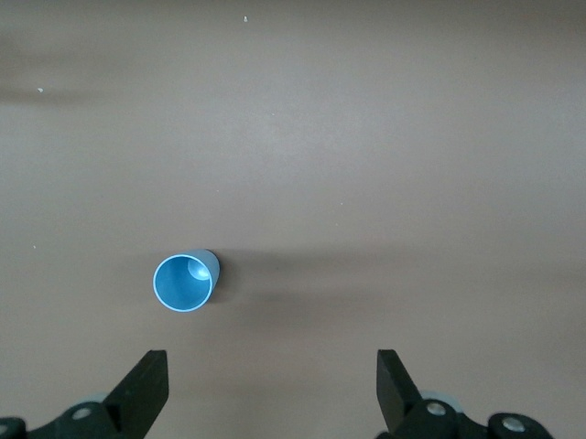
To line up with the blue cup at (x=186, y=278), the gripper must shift left.
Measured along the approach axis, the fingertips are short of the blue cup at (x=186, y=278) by 0.39m.
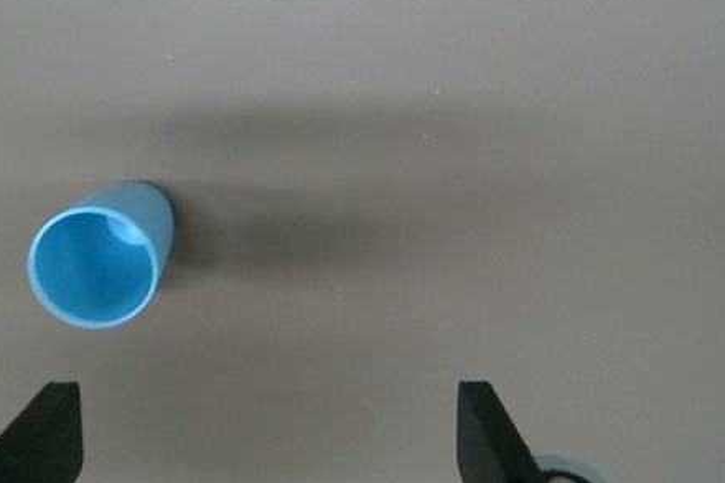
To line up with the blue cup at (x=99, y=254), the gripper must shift left.
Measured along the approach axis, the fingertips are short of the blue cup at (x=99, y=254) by 0.31m.
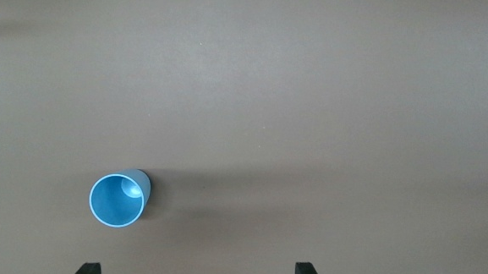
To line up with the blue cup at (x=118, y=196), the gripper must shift left.
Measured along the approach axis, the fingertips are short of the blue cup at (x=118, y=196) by 0.39m.
